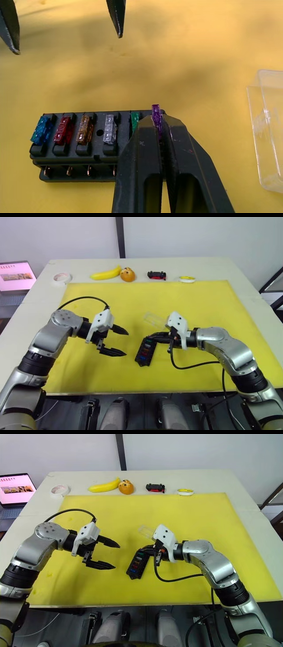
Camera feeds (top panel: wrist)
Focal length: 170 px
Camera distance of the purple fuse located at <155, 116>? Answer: The distance from the camera to the purple fuse located at <155, 116> is 10.4 cm.
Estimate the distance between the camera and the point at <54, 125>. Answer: By my estimate, the point at <54, 125> is 12.3 cm from the camera.
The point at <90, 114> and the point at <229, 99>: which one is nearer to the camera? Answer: Comparing the point at <90, 114> and the point at <229, 99>, the smaller distance from the camera belongs to the point at <90, 114>.
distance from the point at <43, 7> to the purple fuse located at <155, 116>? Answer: The point at <43, 7> and the purple fuse located at <155, 116> sit about 27.3 cm from each other.
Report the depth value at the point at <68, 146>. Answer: The scene depth at the point at <68, 146> is 11.2 cm.
